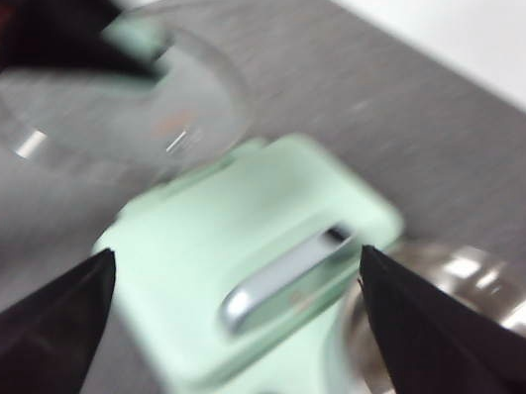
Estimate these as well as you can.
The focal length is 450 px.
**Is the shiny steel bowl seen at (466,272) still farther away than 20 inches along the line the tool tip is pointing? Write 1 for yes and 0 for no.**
0

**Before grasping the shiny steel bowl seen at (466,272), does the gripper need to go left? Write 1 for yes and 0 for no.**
0

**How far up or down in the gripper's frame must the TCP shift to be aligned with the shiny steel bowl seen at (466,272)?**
down: 5.2 inches

